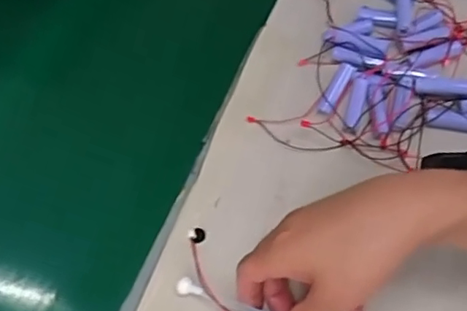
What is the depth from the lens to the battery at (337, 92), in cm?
49.7
